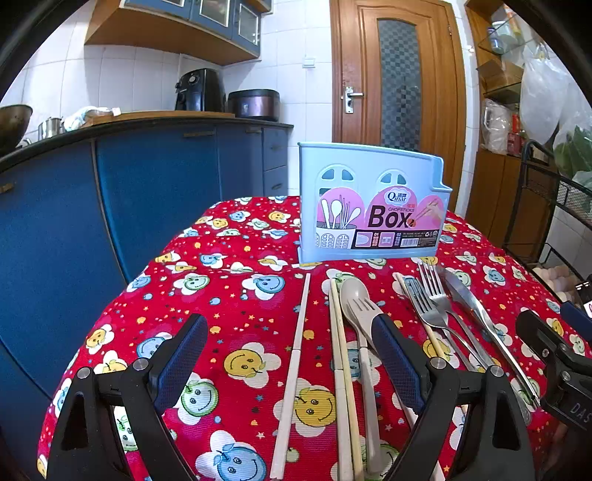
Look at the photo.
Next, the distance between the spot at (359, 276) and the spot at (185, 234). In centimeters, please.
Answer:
About 29.3 cm.
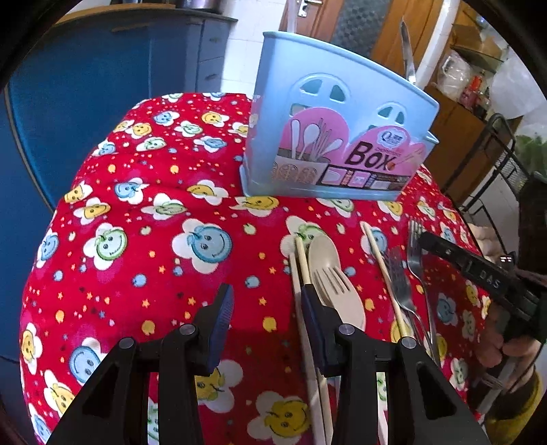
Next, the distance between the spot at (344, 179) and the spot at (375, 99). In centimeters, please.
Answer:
About 7.8 cm.
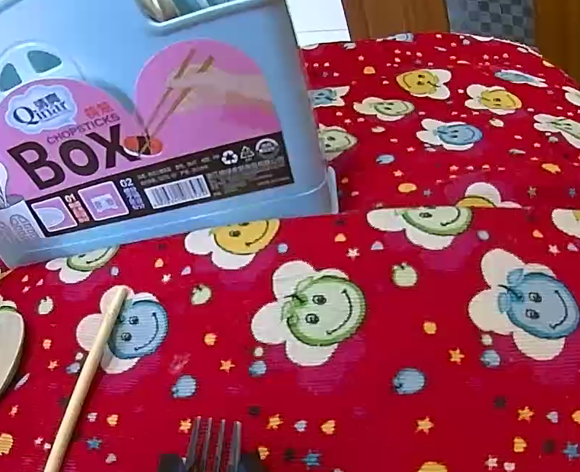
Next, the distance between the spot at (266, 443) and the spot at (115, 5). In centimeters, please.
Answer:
About 15.0 cm.
